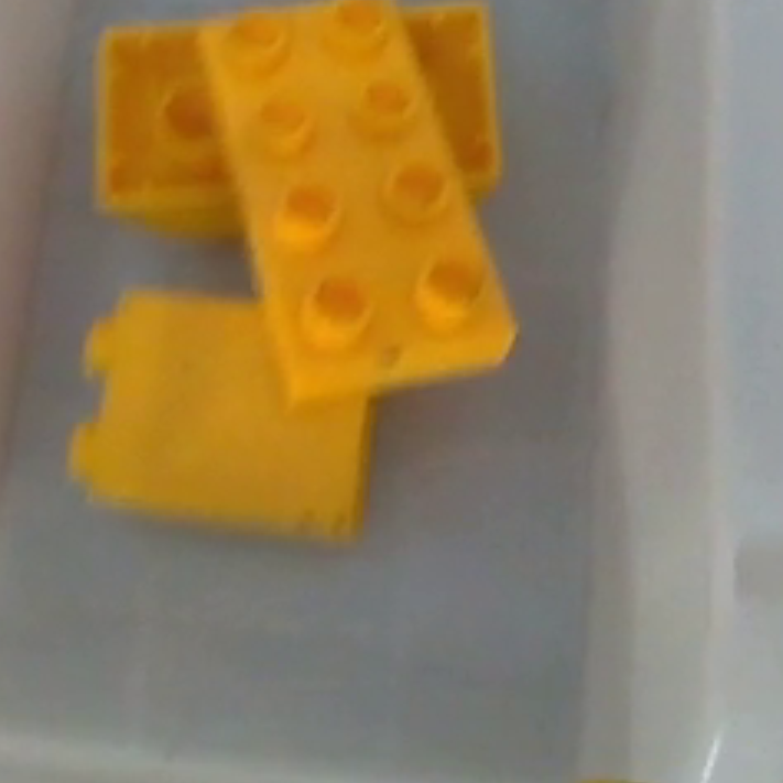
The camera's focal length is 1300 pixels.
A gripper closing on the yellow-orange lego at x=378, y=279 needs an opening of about 3 centimeters.
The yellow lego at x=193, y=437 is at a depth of 19 centimeters.
